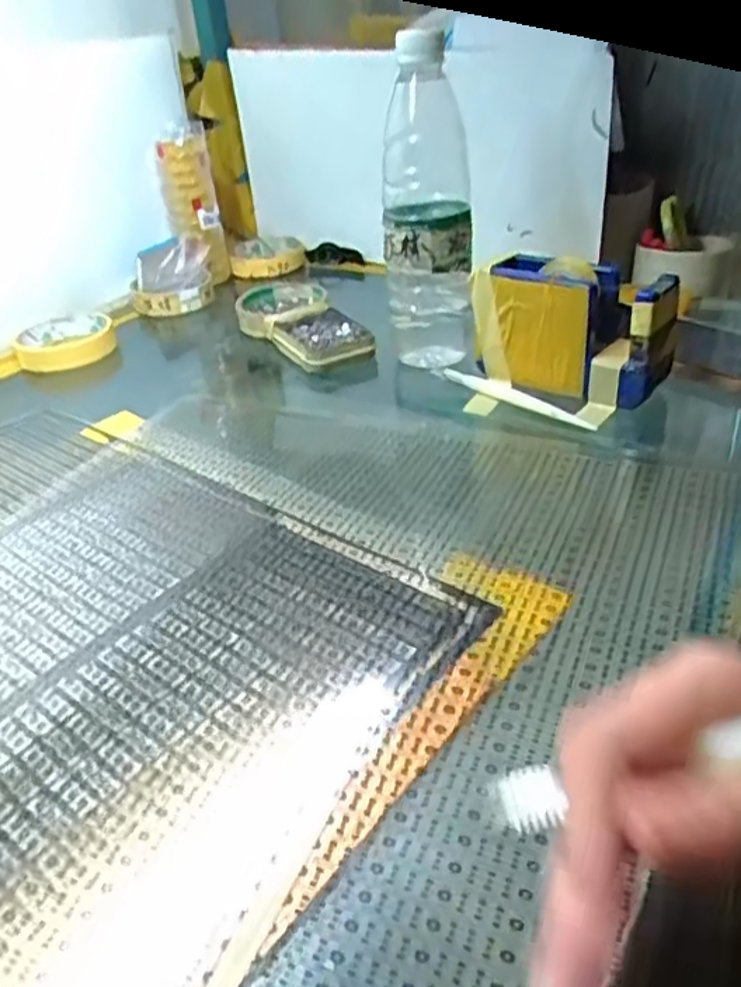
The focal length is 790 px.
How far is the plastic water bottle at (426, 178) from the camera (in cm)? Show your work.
Edges: (428, 27), (426, 369)
Physical size: about 24.3 cm
Size in the image = sqrt((428 - 426)^2 + (369 - 27)^2) = 342 px
Depth = focal length * physical size / size in the image = 790 * 24.3 / 342 = 56.1 cm
